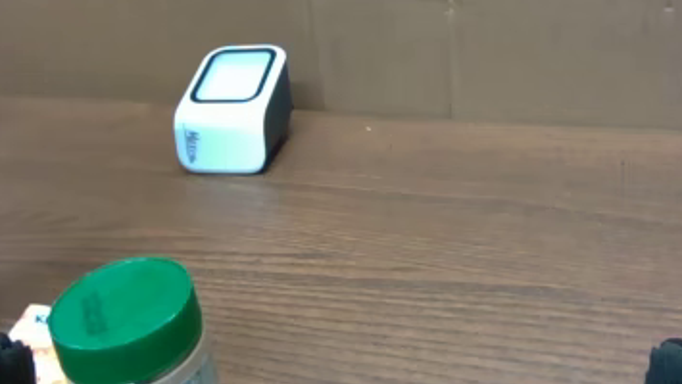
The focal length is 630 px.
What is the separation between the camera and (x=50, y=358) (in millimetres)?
338

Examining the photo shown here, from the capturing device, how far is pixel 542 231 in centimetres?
44.9

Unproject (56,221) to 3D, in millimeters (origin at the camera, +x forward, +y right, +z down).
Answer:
(540, -244, 25)

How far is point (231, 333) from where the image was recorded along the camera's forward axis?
1.287 ft

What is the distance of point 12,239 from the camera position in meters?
0.522

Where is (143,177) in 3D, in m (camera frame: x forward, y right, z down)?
(0.598, -0.189, -0.015)

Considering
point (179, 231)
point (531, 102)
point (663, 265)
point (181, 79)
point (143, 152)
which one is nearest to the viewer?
point (663, 265)

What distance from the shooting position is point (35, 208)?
56.6 centimetres

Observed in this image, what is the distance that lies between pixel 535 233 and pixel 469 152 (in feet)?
0.468

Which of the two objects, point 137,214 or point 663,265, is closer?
point 663,265

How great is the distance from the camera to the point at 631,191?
18.99 inches

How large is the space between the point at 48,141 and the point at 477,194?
19.45 inches

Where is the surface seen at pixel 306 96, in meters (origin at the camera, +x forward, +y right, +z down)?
(0.708, -0.039, -0.110)

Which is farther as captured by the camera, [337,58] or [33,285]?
[337,58]

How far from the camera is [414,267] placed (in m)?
0.430

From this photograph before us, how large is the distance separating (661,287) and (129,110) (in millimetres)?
627

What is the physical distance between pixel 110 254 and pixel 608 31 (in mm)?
463

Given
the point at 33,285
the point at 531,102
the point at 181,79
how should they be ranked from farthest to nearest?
1. the point at 181,79
2. the point at 531,102
3. the point at 33,285

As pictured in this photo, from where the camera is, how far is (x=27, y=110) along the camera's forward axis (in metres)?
0.821

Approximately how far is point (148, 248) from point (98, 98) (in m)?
0.441

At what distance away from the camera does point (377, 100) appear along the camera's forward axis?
67.4 centimetres

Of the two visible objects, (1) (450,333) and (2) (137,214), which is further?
(2) (137,214)

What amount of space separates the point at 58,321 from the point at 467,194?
0.324 meters
